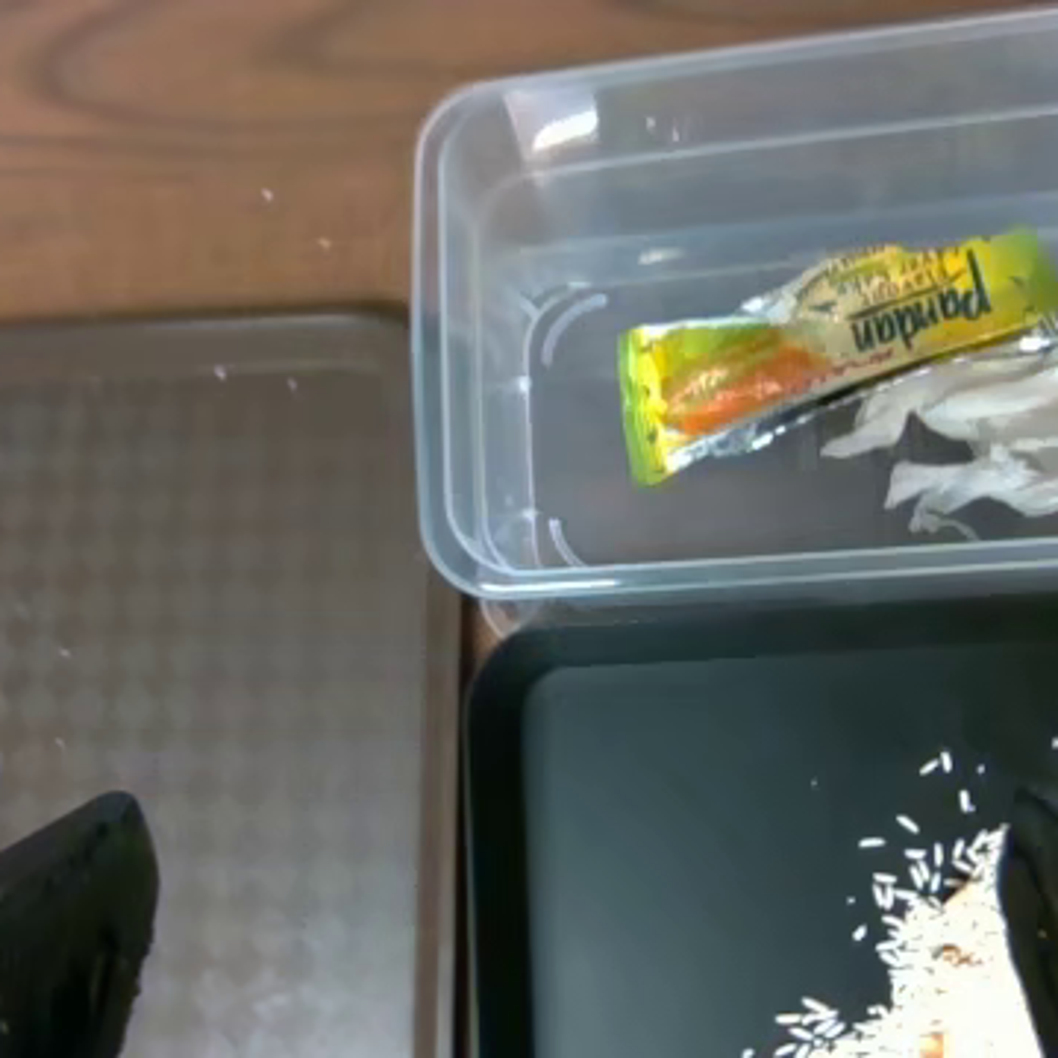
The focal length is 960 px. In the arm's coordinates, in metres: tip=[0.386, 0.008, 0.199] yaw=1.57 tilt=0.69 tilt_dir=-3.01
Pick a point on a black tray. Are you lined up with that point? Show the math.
Black tray: pixel (695, 747)
Spot straight below the gripper: (636, 805)
Offset right in the picture ≈ 0.019 m
Offset up in the picture ≈ 0.017 m
Picture right, in the arm's axes = (cos(yaw), sin(yaw)) = (cos(1.57), sin(1.57)) = (0.001, 1.000)
Picture up, in the arm's axes = (-sin(yaw), cos(yaw)) = (-1.000, 0.001)
Move = offset right × picture right + offset up × picture up = 0.019 × (0.001, 1.000) + 0.017 × (-1.000, 0.001) = (-0.017, 0.019) m
Goal = tip + move = (0.386, 0.008) + (-0.017, 0.019) = (0.369, 0.027) m
Distance to move = √((-0.017)² + 0.019²) = 0.025 m
Lined up (within 0.02 m)? 0.025 ≥ 0.02, so no
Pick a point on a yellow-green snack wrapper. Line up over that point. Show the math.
Yellow-green snack wrapper: pixel (897, 307)
Spot straight below the gripper: (636, 805)
Offset right in the picture ≈ 0.083 m
Offset up in the picture ≈ 0.145 m
Picture right, in the arm's axes = (cos(yaw), sin(yaw)) = (cos(1.57), sin(1.57)) = (0.001, 1.000)
Picture up, in the arm's axes = (-sin(yaw), cos(yaw)) = (-1.000, 0.001)
Move = offset right × picture right + offset up × picture up = 0.083 × (0.001, 1.000) + 0.145 × (-1.000, 0.001) = (-0.145, 0.083) m
Goal = tip + move = (0.386, 0.008) + (-0.145, 0.083) = (0.241, 0.091) m
Distance to move = √((-0.145)² + 0.083²) = 0.167 m
Lined up before moving (within 0.02 m)? 0.167 ≥ 0.02, so no
